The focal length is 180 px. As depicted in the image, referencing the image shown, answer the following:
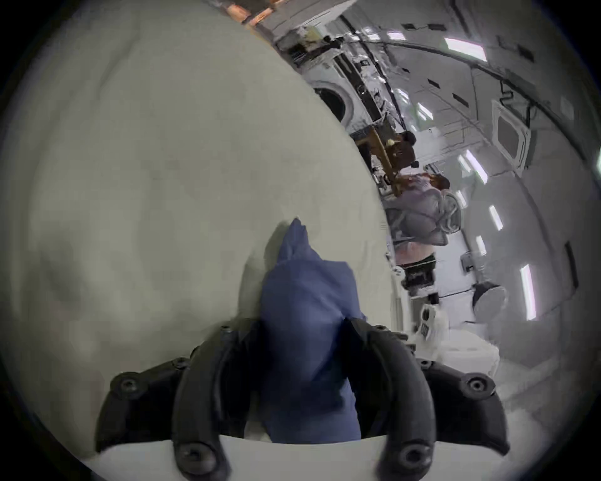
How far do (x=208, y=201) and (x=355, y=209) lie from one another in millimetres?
358

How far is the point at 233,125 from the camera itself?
138 millimetres

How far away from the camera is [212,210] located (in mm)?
103

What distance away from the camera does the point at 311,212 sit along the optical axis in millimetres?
215

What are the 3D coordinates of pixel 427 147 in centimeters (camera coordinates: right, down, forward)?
(461.0, -339.5, 482.1)

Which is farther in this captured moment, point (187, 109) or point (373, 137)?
point (373, 137)

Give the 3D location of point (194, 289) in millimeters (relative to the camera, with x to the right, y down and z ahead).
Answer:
(-56, 26, 81)

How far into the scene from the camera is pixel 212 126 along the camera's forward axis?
115 millimetres

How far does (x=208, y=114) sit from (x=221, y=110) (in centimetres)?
1.9

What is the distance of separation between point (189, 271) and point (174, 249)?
1.4cm

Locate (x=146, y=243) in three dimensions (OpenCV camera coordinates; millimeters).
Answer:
(-74, 1, 64)

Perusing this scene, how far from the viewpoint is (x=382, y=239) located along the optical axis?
64.6 centimetres

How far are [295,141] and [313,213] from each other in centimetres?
12.0

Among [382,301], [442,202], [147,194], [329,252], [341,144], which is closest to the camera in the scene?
[147,194]

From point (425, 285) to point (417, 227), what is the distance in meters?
6.371

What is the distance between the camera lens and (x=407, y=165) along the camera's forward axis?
1312 mm

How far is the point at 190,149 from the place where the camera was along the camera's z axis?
96mm

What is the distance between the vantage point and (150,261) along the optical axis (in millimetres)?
64

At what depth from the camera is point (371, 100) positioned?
3.016 feet

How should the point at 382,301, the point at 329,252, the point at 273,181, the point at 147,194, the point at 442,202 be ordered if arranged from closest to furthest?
1. the point at 147,194
2. the point at 273,181
3. the point at 329,252
4. the point at 382,301
5. the point at 442,202

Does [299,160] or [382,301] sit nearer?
[299,160]

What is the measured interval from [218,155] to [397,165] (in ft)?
5.331

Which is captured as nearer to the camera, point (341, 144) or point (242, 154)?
point (242, 154)
